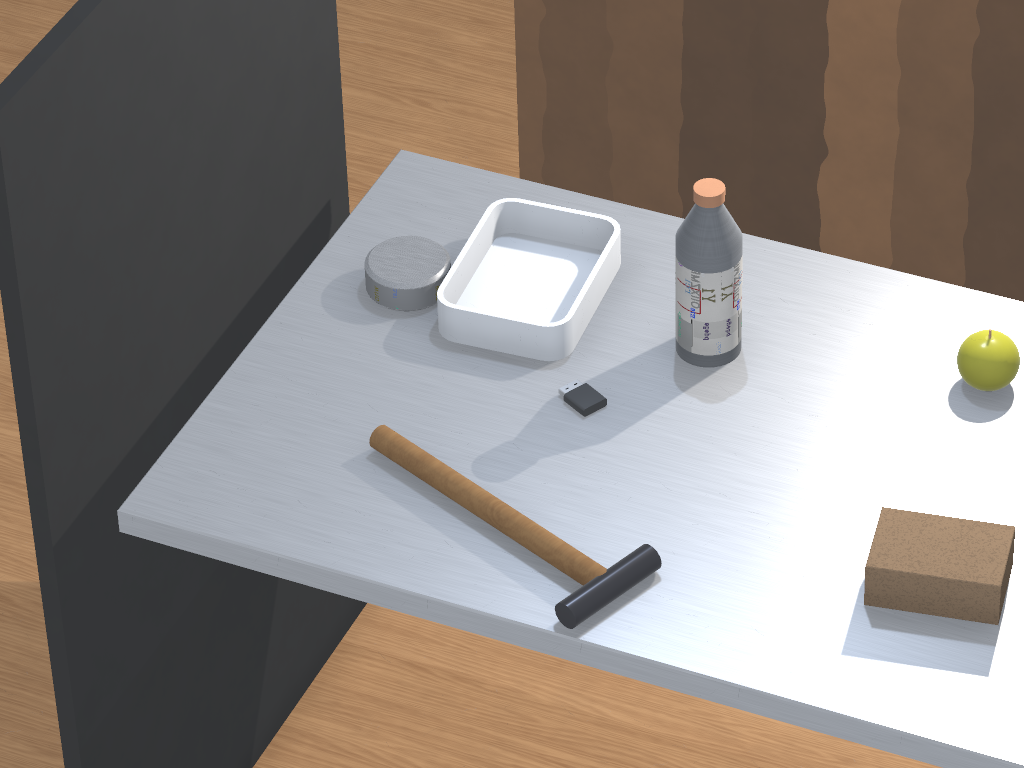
Estimate the camera's range to the box located at [939, 565]. Use feet. Use a full sentence.

The camera is separated from the box located at [939, 565] by 11.8 feet.

How far does the bottle located at [708, 280] lie from the point of view of this shot (feet)? Tell me briefly.

The depth at the bottle located at [708, 280] is 12.6 feet.

what is distance of the can located at [406, 272] to the camera
Use feet. Use a full sentence.

Seen from the camera, the can located at [406, 272] lies at a depth of 13.1 feet.

Tell me the distance from the viewpoint to the spot at pixel [925, 655]. Use feet. Use a full sentence.

From the lens, the spot at pixel [925, 655] is about 11.8 feet away.

